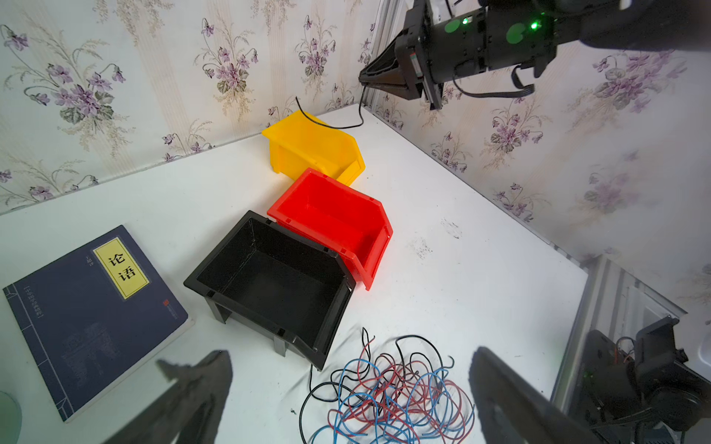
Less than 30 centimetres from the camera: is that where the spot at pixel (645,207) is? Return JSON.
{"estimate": false}
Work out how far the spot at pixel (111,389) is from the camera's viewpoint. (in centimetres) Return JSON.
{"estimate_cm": 26.9}
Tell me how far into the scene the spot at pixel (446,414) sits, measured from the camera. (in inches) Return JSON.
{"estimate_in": 12.5}
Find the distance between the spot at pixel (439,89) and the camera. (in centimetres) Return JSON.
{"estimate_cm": 31.0}
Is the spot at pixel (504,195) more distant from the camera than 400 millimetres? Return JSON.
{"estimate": true}
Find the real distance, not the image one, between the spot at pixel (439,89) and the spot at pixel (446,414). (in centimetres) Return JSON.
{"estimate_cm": 38.4}
